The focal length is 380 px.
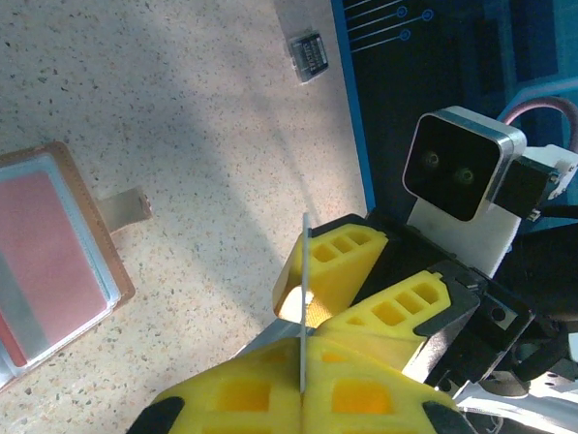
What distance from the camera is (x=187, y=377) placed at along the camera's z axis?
28.3cm

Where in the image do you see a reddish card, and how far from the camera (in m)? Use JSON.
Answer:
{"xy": [40, 251], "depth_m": 0.196}

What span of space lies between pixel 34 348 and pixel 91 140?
0.123 metres

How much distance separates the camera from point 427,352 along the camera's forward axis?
13.9cm

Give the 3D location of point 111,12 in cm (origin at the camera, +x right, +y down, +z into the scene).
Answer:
(-12.0, -13.9, 25.7)

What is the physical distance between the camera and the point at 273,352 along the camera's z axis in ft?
0.265

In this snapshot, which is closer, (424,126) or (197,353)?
(424,126)

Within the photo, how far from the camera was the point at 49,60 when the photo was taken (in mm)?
219

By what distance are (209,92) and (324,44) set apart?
0.297 m

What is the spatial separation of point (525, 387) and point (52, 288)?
12.20 inches

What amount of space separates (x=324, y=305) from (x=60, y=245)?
0.147m

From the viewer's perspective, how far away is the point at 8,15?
0.204 metres

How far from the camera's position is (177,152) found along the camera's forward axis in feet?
0.970

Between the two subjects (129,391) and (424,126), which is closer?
(424,126)

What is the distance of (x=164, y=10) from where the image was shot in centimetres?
29.7

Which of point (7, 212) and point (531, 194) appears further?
point (7, 212)

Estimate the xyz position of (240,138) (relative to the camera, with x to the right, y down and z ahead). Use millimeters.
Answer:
(-47, -76, 366)

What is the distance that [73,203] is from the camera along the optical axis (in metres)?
0.216
